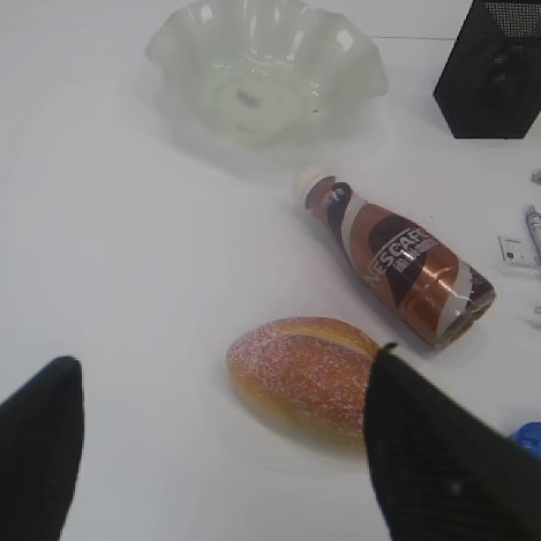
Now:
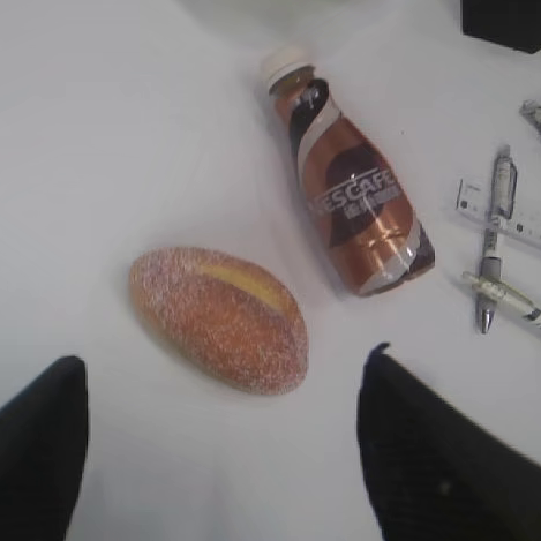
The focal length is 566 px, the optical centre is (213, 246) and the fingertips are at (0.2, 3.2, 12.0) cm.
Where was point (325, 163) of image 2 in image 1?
[365, 236]
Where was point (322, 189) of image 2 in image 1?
[370, 258]
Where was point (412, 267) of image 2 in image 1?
[472, 297]
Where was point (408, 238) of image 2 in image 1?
[458, 275]
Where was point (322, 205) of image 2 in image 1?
[375, 271]
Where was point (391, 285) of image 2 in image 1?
[461, 323]
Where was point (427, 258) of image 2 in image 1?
[484, 287]
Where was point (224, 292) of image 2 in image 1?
[307, 340]
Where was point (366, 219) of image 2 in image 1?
[415, 268]
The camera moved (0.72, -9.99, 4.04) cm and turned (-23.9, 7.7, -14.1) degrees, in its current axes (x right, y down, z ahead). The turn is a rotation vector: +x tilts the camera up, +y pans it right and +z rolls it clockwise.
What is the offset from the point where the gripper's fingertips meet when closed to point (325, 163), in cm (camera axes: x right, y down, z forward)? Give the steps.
Same point in image 1: (365, 236)
Lens distortion: small
Corrected for the turn = (365, 236) rotated by (23.9, -7.7, 14.1) degrees = (323, 22)
Disparity in y = 22 − 163 = -141 px
Pixels from centre = 22 − 246 = -224 px
Depth = (focal length × move down − pixels from centre × move ahead) / disparity = (566 × (-9.99) − (-224) × 4.04) / (-141) = (-5654.34 − (-904.96)) / (-141) = -4749.38 / (-141) = 33.7 cm
Right of the camera = (x − centre x) × depth / focal length = (325 − 213) × 33.7 / 566 = 6.7 cm
Down from the camera = (y − centre y) × depth / focal length = (163 − 246) × 33.7 / 566 = -4.9 cm
From the fingertips = (right, down, depth) − fingertips = (6.7, -4.9, 33.7) − (0.2, 3.2, 12.0) = (6.5, -8.1, 21.7) cm
Between the fingers? no
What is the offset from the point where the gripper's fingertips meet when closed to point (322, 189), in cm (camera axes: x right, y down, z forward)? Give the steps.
Same point in image 1: (370, 258)
Lens distortion: small
Corrected for the turn = (370, 258) rotated by (23.9, -7.7, 14.1) degrees = (320, 47)
Disparity in y = 47 − 189 = -142 px
Pixels from centre = 47 − 246 = -199 px
Depth = (focal length × move down − pixels from centre × move ahead) / disparity = (566 × (-9.99) − (-199) × 4.04) / (-142) = (-5654.34 − (-803.96)) / (-142) = -4850.38 / (-142) = 34.2 cm
Right of the camera = (x − centre x) × depth / focal length = (322 − 213) × 34.2 / 566 = 6.6 cm
Down from the camera = (y − centre y) × depth / focal length = (189 − 246) × 34.2 / 566 = -3.4 cm
From the fingertips = (right, down, depth) − fingertips = (6.6, -3.4, 34.2) − (0.2, 3.2, 12.0) = (6.4, -6.6, 22.2) cm
Between the fingers? no
